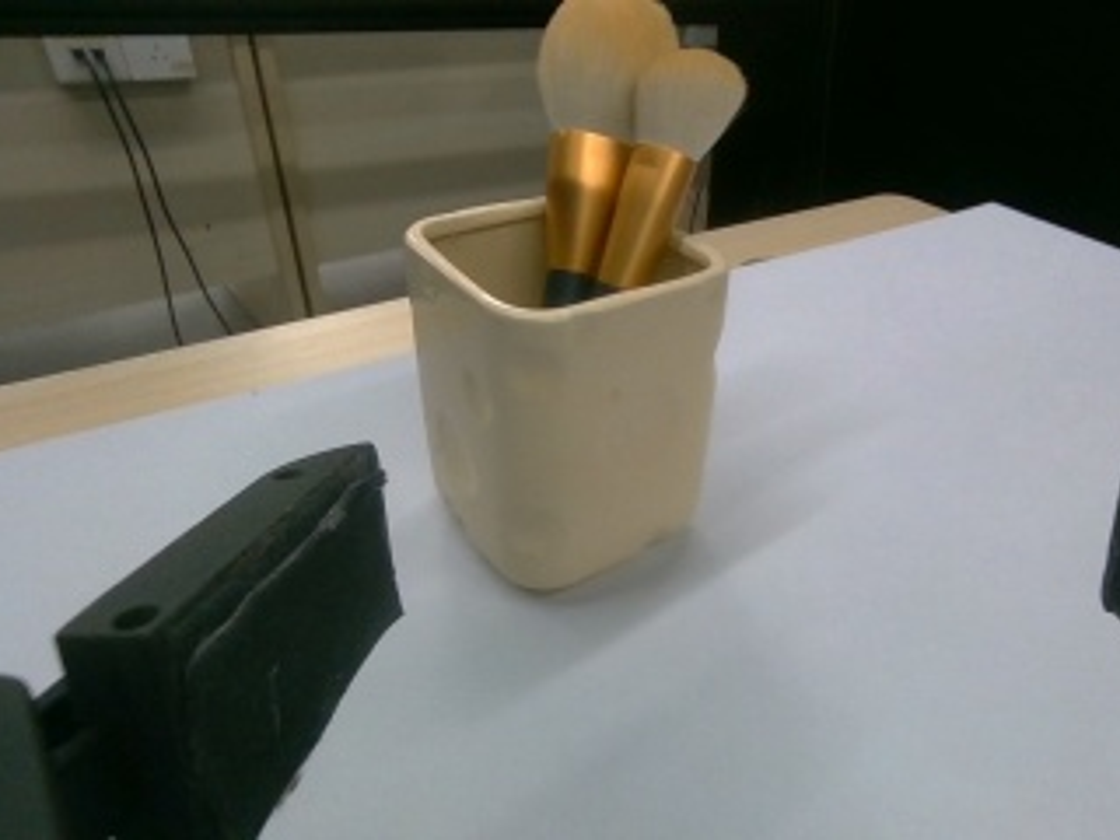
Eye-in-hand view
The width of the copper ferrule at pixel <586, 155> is 22 mm.
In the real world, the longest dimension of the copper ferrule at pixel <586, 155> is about 44 mm.
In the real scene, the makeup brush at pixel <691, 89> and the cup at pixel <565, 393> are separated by 103 mm, point to point.
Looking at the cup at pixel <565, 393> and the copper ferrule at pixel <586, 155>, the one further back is the copper ferrule.
